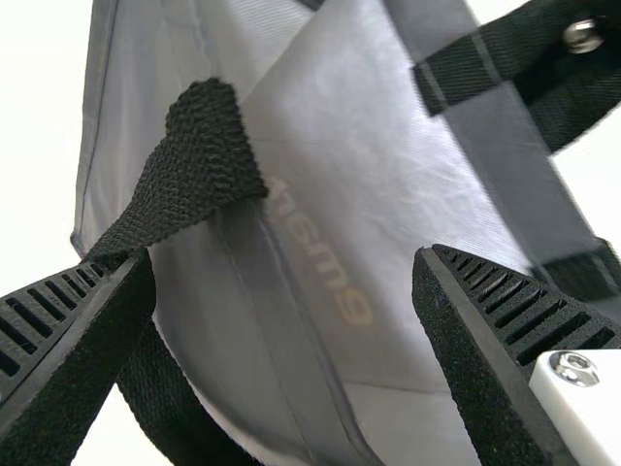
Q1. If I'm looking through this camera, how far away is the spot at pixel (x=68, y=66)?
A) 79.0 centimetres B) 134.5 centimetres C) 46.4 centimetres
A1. C

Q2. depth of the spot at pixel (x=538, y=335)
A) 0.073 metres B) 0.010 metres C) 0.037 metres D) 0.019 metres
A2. A

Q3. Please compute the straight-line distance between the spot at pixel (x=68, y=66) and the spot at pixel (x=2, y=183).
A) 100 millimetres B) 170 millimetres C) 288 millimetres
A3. B

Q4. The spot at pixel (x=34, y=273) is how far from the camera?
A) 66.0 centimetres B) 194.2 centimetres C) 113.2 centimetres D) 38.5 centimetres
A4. D

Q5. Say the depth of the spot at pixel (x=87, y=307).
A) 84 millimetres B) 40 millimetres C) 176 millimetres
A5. A

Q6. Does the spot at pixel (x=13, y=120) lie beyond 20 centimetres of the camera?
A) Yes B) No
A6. A

